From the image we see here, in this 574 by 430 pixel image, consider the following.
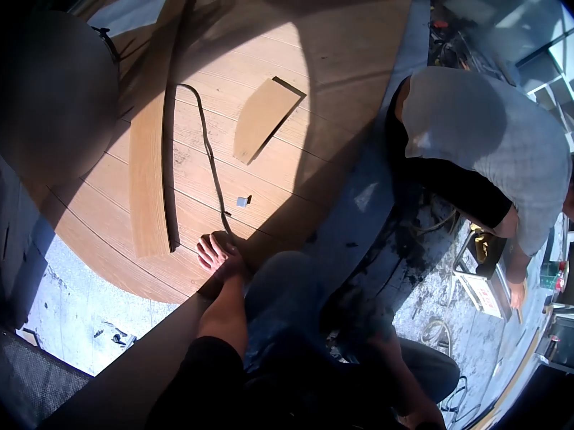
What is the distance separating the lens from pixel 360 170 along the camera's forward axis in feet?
2.486

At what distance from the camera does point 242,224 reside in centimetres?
68.5

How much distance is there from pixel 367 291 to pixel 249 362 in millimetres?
541

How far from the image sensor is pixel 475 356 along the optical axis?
894 mm

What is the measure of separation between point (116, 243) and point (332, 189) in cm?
79.9

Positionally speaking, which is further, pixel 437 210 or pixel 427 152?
pixel 437 210

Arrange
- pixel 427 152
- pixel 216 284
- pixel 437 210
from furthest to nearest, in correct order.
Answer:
pixel 437 210, pixel 216 284, pixel 427 152

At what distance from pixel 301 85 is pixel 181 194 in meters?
0.600

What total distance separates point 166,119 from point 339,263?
815 millimetres

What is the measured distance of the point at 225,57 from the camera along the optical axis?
2.445 ft

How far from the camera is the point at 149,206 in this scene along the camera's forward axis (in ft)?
2.098

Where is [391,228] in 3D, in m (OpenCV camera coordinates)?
(0.423, 0.054, 0.829)

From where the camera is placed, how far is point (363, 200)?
0.751 metres

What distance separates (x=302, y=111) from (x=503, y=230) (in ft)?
2.539

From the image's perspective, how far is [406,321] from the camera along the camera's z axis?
0.829 m

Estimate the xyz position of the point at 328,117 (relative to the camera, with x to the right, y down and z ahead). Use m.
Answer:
(0.149, -0.360, 0.750)

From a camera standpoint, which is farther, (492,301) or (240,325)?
(492,301)

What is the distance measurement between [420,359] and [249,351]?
0.434 metres

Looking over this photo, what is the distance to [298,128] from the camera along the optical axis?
738 millimetres

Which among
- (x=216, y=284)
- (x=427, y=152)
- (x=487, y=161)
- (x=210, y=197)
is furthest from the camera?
(x=210, y=197)

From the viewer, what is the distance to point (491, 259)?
2.203 ft

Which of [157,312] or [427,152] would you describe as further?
[157,312]

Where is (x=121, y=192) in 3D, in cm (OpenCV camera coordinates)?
(-60.2, -8.2, 63.7)
